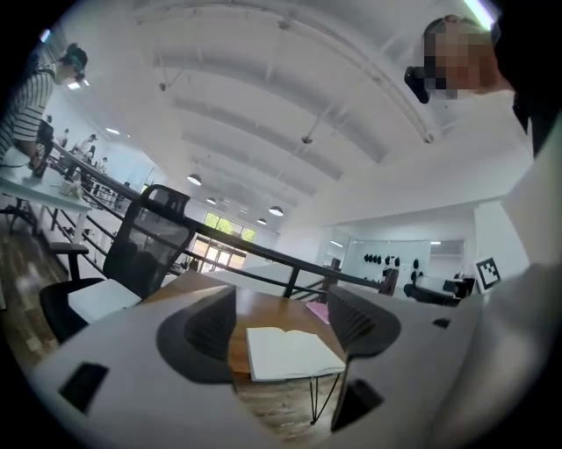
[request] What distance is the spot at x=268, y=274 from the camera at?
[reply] 89.0in
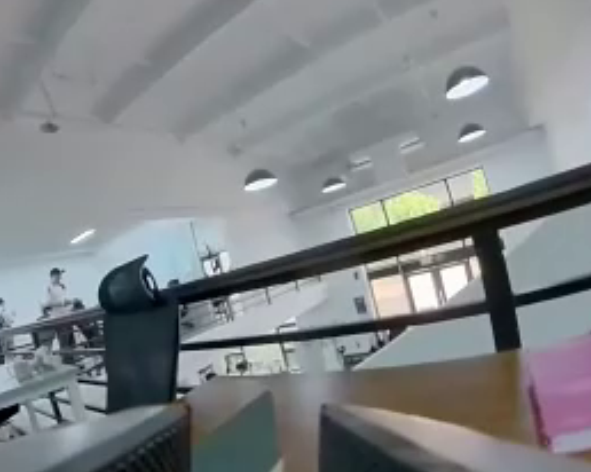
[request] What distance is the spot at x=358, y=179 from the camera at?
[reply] 245.5in
